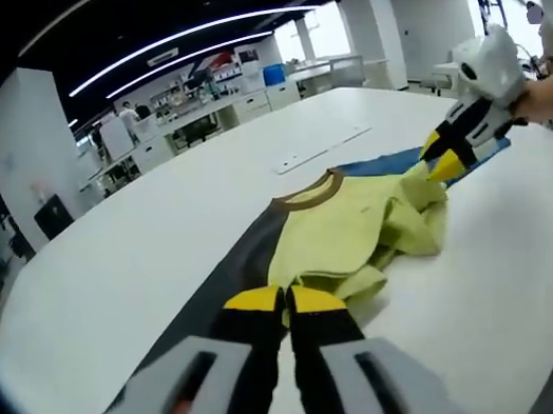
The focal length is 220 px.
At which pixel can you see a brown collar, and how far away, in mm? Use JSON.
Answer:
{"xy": [316, 190], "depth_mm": 380}

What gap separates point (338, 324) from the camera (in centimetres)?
7.9

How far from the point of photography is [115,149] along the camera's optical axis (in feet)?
5.865

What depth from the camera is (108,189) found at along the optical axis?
2240mm

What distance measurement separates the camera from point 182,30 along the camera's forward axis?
134.02 inches

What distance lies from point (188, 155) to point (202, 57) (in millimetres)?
6317

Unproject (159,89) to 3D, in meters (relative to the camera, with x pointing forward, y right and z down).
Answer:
(5.073, -3.371, -3.306)

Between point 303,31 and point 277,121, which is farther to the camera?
point 303,31

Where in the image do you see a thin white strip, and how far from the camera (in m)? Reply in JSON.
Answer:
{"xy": [320, 151], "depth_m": 0.506}

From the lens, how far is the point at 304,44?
5.192 meters

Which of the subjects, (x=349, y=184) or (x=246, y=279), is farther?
(x=349, y=184)

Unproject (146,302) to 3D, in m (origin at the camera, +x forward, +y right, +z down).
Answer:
(0.285, -0.206, 0.154)

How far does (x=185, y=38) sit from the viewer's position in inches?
165.90

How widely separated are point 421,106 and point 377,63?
3309 millimetres

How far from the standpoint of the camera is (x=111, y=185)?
230.9 cm

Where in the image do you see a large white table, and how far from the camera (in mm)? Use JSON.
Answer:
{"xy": [125, 262], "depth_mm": 386}

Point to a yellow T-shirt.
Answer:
[346, 225]

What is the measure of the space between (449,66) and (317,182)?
234.9 cm

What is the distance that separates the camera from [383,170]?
1.195ft

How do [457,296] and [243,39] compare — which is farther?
[243,39]

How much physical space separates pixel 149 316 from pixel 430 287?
364 mm
